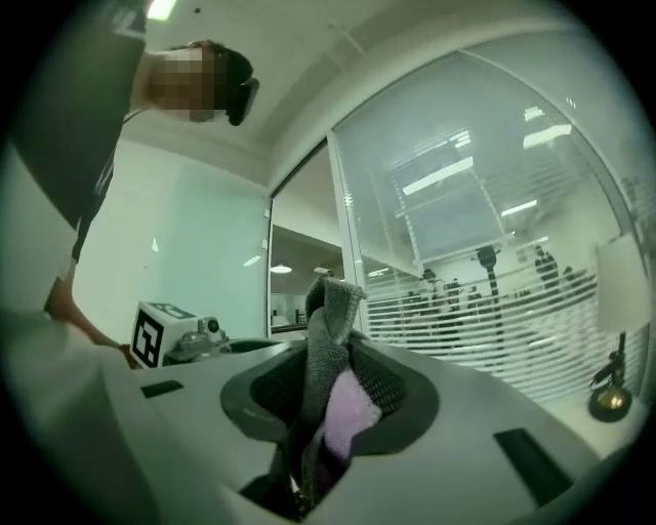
<question>Guess how far pixel (257, 245) is from the lens.</question>
<answer>Approx. 52.4 inches.</answer>
<question>Let me know the depth of pixel (345, 221).</question>
<answer>Approx. 28.2 inches.</answer>
<question>Which one is farther, camera-wise: pixel (279, 150) or pixel (334, 316)?</question>
<answer>Pixel (279, 150).</answer>
<question>farther from camera: pixel (199, 199) than pixel (368, 348)? Write 1 for yes and 0 for no.</question>
<answer>1</answer>
